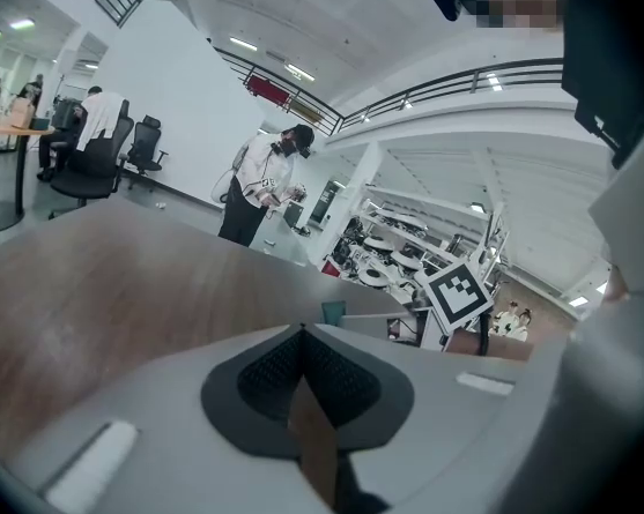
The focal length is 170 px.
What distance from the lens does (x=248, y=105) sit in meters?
2.203

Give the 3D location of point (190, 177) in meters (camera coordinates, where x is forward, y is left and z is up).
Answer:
(2.359, 2.301, 1.377)

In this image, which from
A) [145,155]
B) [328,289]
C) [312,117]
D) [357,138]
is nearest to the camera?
[328,289]

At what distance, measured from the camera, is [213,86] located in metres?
1.751

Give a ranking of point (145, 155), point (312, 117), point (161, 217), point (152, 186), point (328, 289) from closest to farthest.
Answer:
point (161, 217) < point (328, 289) < point (145, 155) < point (152, 186) < point (312, 117)

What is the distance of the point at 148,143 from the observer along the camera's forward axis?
1.642 meters

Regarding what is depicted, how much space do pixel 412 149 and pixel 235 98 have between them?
3155 mm

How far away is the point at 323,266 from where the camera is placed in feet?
9.768

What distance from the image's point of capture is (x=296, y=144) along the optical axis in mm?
1108

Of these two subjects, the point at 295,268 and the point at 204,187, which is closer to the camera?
the point at 295,268

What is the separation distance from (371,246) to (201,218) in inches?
96.22

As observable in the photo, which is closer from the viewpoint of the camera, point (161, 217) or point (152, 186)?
point (161, 217)

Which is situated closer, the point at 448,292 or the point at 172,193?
the point at 448,292

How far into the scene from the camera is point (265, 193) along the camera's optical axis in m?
1.017

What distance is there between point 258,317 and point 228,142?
130.69 inches

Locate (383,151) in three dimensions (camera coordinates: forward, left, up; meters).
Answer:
(2.533, -1.051, 1.700)

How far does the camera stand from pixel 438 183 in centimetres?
303.3

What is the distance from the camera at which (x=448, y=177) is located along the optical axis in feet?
8.635

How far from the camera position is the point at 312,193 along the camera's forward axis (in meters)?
5.735

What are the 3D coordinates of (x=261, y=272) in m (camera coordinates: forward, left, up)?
(0.432, 0.153, -0.040)

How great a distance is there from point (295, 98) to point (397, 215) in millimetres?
4300

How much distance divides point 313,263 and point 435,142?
8.211 ft

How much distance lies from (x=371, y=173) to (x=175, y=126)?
3425 millimetres
